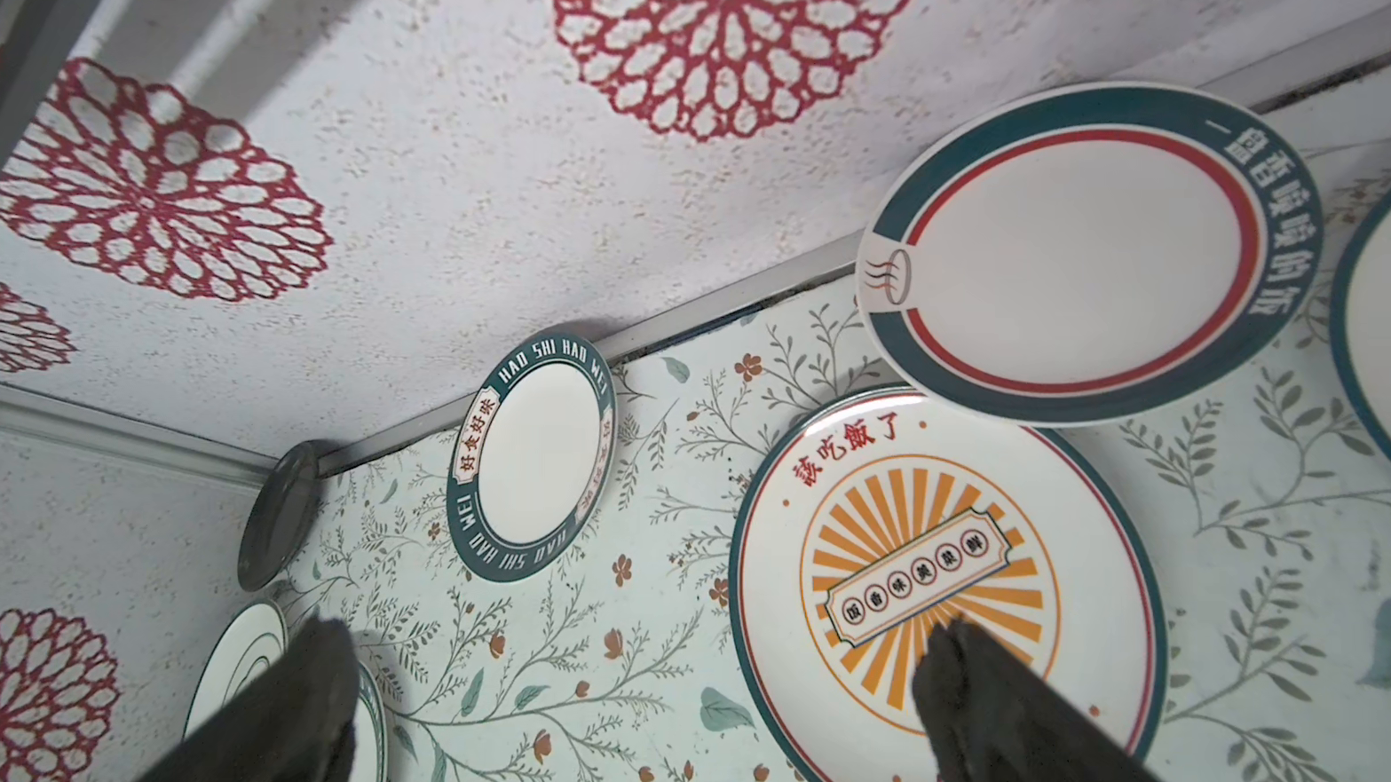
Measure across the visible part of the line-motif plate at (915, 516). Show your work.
Real span ≈ 17.9 cm
Edge pixels: (756, 703), (1119, 508)
Span in pixels = √((1119 − 756)² + (703 − 508)²) = 412 px
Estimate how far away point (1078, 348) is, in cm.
27.7
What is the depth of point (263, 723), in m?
0.072
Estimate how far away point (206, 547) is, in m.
0.678
